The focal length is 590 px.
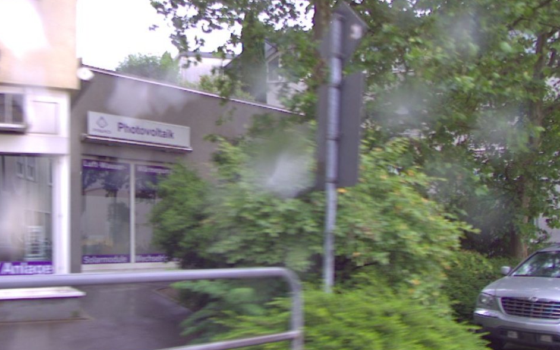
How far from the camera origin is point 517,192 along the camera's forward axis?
1505 centimetres

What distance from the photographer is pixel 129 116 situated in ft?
44.5

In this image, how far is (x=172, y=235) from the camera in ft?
24.4

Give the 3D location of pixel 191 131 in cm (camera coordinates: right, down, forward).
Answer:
(-230, -110, 1536)

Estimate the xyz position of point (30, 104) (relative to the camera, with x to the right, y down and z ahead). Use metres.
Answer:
(-3.14, -0.89, 7.17)

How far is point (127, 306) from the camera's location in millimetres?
8539

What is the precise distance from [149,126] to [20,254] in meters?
6.93

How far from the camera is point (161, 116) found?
14.6m

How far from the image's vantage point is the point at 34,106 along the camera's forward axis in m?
7.55

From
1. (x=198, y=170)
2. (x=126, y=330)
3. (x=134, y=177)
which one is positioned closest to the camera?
(x=126, y=330)

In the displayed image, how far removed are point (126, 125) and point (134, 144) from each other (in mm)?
552

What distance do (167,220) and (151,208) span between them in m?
0.96

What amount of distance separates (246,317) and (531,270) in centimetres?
672

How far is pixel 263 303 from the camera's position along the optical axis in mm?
5005

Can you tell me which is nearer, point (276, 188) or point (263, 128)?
point (276, 188)

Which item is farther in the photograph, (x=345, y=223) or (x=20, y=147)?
(x=20, y=147)

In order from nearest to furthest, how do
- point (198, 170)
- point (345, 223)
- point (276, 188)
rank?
point (345, 223) < point (276, 188) < point (198, 170)

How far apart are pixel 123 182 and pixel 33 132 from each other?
6451 mm

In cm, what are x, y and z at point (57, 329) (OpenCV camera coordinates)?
(-265, 178, 665)

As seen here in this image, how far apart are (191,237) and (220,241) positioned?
2.01 metres

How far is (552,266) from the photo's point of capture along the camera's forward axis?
11146mm

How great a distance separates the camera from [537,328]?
8695mm

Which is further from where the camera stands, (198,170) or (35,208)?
(198,170)
